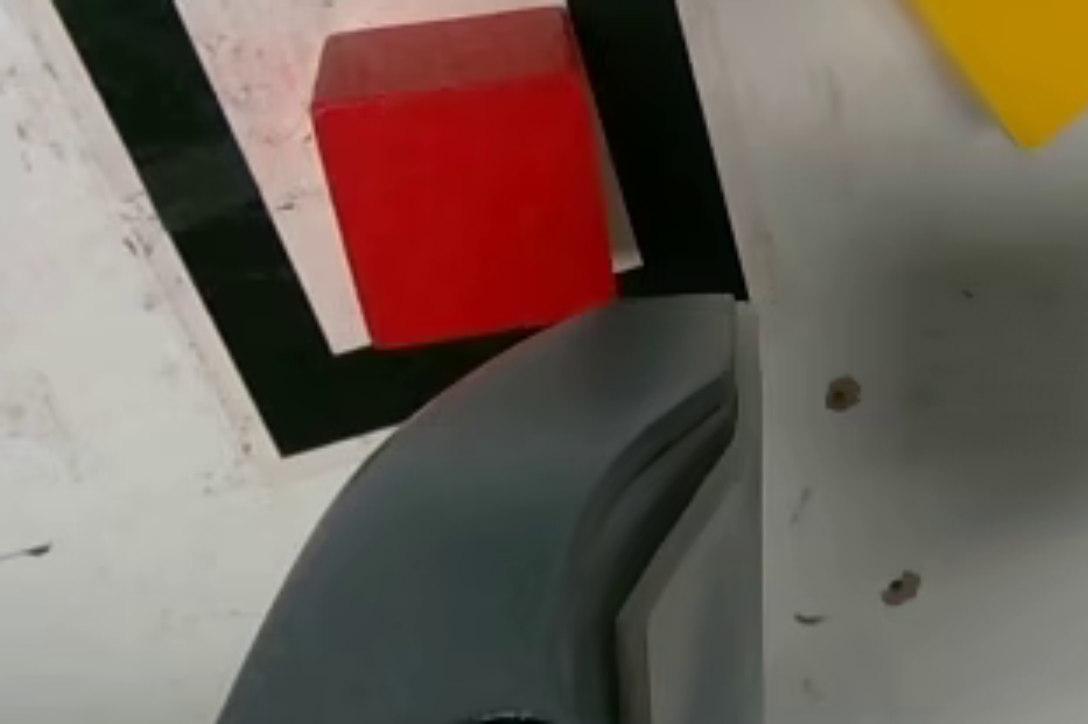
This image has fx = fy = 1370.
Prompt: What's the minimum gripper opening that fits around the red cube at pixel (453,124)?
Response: approx. 0.040 m

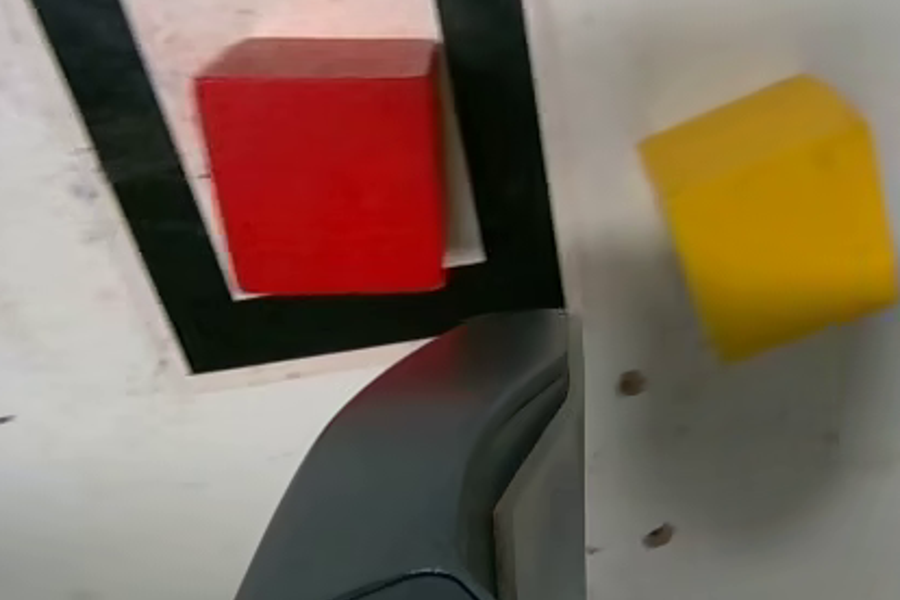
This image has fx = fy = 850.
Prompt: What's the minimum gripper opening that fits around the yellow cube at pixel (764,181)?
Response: approx. 0.040 m

